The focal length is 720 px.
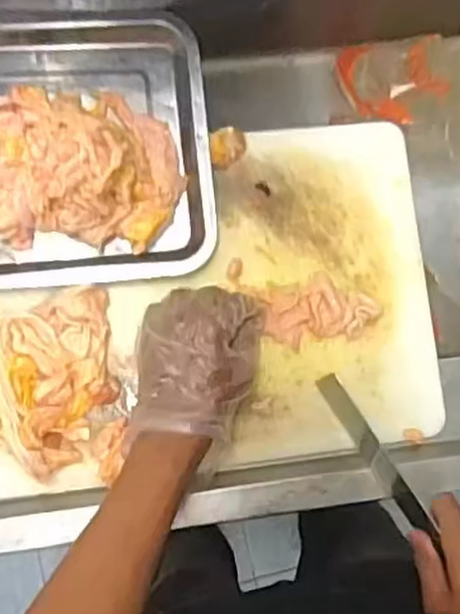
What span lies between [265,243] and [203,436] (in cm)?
19.7

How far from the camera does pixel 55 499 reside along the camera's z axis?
615 mm

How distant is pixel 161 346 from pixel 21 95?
0.25 metres

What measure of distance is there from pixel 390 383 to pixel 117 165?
305 millimetres

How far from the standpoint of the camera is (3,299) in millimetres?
633

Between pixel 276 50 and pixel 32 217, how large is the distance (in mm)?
531

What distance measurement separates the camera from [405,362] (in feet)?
2.12

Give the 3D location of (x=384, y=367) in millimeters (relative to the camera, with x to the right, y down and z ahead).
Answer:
(142, 56, 646)

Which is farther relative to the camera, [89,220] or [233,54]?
[233,54]

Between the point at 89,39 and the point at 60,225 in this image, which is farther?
the point at 89,39

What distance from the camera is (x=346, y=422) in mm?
637

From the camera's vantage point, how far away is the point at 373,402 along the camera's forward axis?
25.14 inches

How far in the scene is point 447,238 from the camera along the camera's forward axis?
1011mm

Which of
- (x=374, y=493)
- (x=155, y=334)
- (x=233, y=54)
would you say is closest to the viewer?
(x=155, y=334)

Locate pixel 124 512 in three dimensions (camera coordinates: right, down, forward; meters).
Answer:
(-0.069, 0.136, 0.473)

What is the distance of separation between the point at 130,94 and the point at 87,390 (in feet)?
0.88

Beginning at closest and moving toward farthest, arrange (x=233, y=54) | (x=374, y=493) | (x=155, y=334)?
(x=155, y=334), (x=374, y=493), (x=233, y=54)

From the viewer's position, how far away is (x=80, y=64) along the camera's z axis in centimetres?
67.1

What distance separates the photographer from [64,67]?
67.0 centimetres

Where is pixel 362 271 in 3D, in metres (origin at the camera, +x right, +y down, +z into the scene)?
(0.123, -0.032, 0.658)

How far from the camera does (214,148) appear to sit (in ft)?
2.13

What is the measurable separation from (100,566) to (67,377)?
200 millimetres
